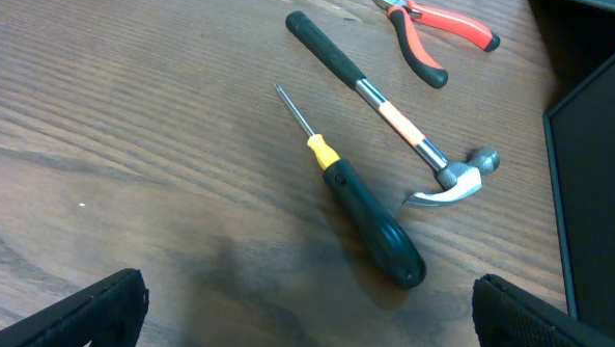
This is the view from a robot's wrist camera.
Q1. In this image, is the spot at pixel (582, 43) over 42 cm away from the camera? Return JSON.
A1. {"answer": false}

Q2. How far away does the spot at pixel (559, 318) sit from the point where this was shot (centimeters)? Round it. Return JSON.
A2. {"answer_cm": 7}

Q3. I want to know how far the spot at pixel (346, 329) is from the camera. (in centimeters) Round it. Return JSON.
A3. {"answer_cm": 16}

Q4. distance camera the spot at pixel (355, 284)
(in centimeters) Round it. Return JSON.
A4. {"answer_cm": 18}

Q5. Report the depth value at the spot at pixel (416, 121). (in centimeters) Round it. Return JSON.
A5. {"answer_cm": 23}

